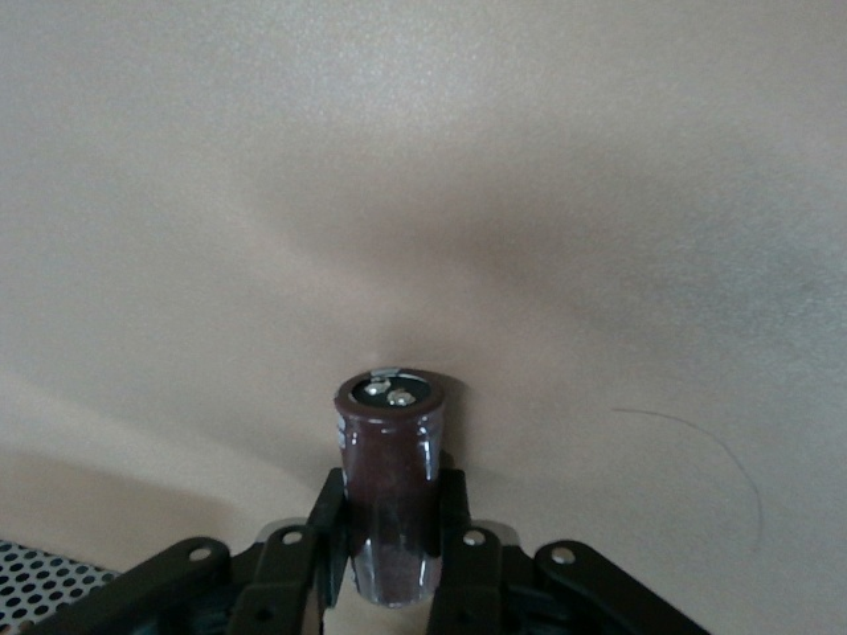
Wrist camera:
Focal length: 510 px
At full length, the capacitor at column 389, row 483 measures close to 6.7 cm.
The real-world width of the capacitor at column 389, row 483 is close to 2.5 cm.
